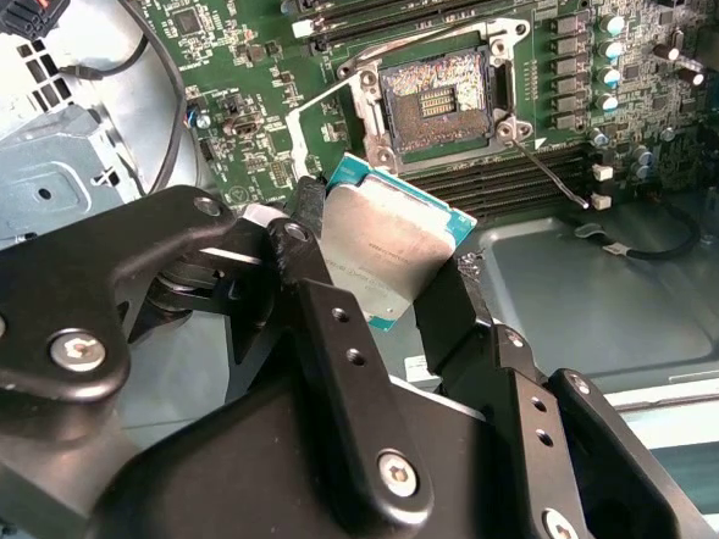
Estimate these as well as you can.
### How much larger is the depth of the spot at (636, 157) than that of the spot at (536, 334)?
3.9 cm

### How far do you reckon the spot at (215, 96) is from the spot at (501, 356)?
23.1 cm

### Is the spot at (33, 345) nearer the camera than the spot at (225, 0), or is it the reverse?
The spot at (33, 345)

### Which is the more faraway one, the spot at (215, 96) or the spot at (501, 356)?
The spot at (215, 96)

